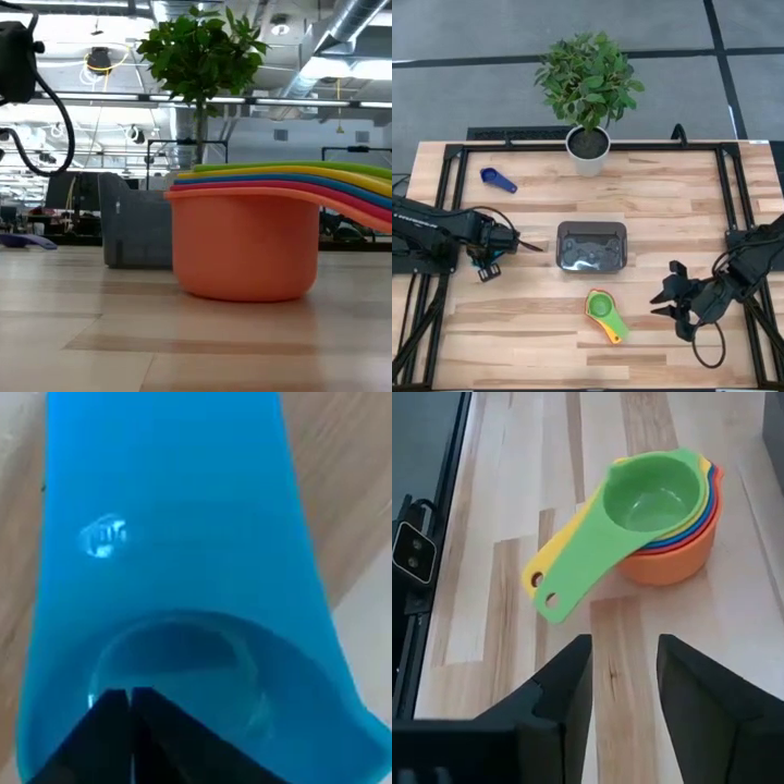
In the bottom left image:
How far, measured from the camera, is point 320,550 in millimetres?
115

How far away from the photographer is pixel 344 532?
114 mm

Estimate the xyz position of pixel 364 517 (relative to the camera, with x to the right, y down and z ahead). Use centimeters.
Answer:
(3.1, -1.3, 11.4)

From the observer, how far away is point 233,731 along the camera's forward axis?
0.412ft

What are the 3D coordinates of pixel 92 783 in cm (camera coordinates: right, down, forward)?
(-1.3, 2.4, 6.4)

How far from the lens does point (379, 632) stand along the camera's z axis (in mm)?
122

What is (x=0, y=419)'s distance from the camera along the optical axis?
0.321 feet

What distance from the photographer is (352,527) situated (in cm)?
11.4

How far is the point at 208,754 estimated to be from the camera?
0.076 meters

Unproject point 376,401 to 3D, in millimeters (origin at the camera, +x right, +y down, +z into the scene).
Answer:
(31, -33, 106)

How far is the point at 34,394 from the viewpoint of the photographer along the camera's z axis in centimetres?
9.7

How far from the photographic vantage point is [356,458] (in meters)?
0.109
